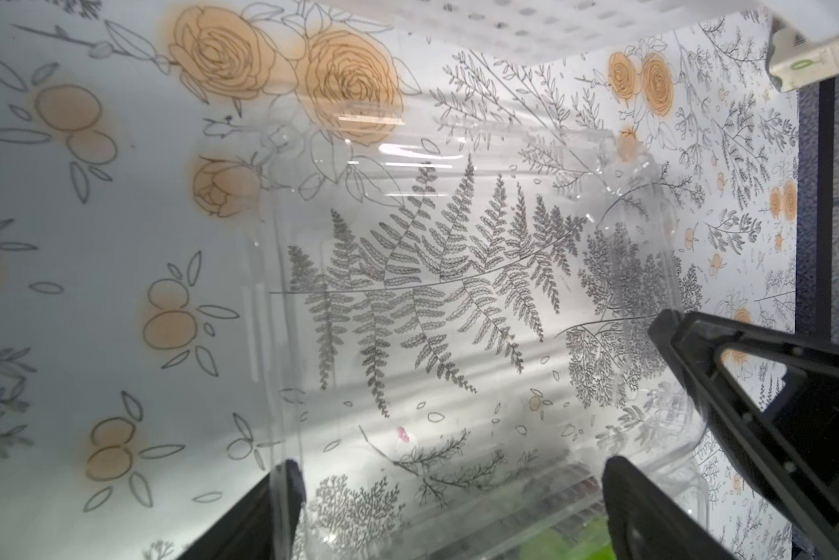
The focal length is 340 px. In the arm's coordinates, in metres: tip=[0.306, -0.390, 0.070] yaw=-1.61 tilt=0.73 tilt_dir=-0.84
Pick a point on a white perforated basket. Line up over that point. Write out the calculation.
White perforated basket: at (525, 20)
Spot straight below the gripper: (383, 416)
Gap right in the image ≈ 0.043 m
Gap up in the image ≈ 0.144 m
Image right, in the arm's axes = (cos(yaw), sin(yaw)) = (cos(-1.61), sin(-1.61)) = (-0.039, -0.999)
Image up, in the arm's axes = (-sin(yaw), cos(yaw)) = (0.999, -0.039)
Move = gap right · image right + gap up · image up = 0.043 · (-0.039, -0.999) + 0.144 · (0.999, -0.039) = (0.142, -0.049) m
Target = tip + move = (0.306, -0.390) + (0.142, -0.049) = (0.448, -0.439) m
Distance to move = √(0.142² + (-0.049)²) = 0.150 m
Lined up to begin with (within 0.02 m)? 0.150 ≥ 0.02, so no
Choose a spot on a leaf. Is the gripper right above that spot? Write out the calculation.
Leaf: at (133, 44)
Spot straight below the gripper: (383, 416)
Gap right in the image ≈ -0.076 m
Gap up in the image ≈ 0.114 m
Image right, in the arm's axes = (cos(yaw), sin(yaw)) = (cos(-1.61), sin(-1.61)) = (-0.039, -0.999)
Image up, in the arm's axes = (-sin(yaw), cos(yaw)) = (0.999, -0.039)
Move = gap right · image right + gap up · image up = -0.076 · (-0.039, -0.999) + 0.114 · (0.999, -0.039) = (0.117, 0.071) m
Target = tip + move = (0.306, -0.390) + (0.117, 0.071) = (0.423, -0.319) m
Distance to move = √(0.117² + 0.071²) = 0.137 m
Lined up (within 0.02 m)? 0.137 ≥ 0.02, so no
